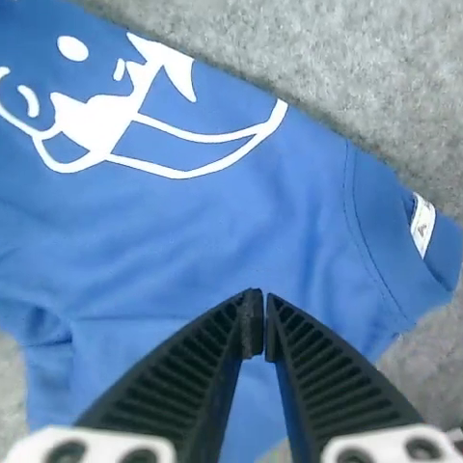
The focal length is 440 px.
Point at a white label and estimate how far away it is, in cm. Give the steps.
Location: (422, 223)
Edge pixels: (420, 254), (424, 200)
Apparent size = sqrt((424 - 420)^2 + (254 - 200)^2) = 54 px
True size: about 2.6 cm
Distance from the camera = focal length * true size / apparent size = 440 * 2.6 / 54 = 21.2 cm
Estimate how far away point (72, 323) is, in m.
0.221
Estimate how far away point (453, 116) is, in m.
0.203
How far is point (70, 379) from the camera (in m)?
0.233
